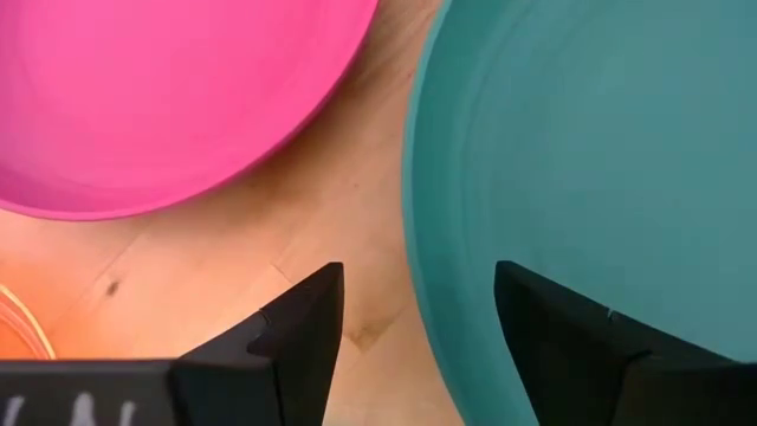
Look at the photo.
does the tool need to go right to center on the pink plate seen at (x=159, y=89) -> no
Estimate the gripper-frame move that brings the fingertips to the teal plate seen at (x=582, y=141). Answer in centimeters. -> right 6.1 centimeters, then up 3.5 centimeters, then forward 3.9 centimeters
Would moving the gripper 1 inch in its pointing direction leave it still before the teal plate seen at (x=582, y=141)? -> yes
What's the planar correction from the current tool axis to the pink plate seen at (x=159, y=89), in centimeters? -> left 10.0 centimeters, then up 5.2 centimeters
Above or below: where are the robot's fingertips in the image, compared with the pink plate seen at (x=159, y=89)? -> below
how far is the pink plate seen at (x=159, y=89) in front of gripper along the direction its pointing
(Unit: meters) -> 0.065 meters
